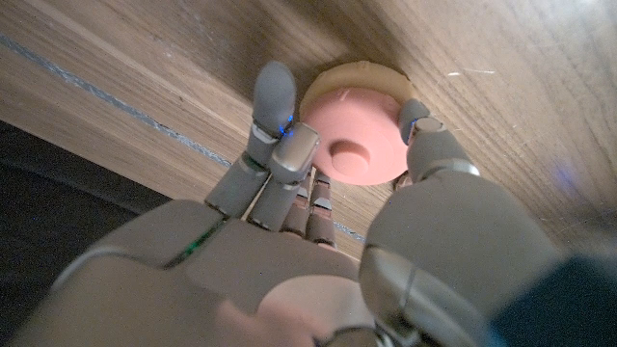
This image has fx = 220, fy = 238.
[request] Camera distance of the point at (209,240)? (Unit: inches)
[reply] 2.6 inches
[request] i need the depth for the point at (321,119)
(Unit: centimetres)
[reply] 13.4 centimetres
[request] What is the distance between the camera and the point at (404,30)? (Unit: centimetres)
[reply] 11.8 centimetres
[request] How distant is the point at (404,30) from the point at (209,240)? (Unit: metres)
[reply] 0.134 metres
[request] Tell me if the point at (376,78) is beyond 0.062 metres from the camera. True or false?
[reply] true
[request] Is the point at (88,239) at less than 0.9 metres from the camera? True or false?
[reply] true
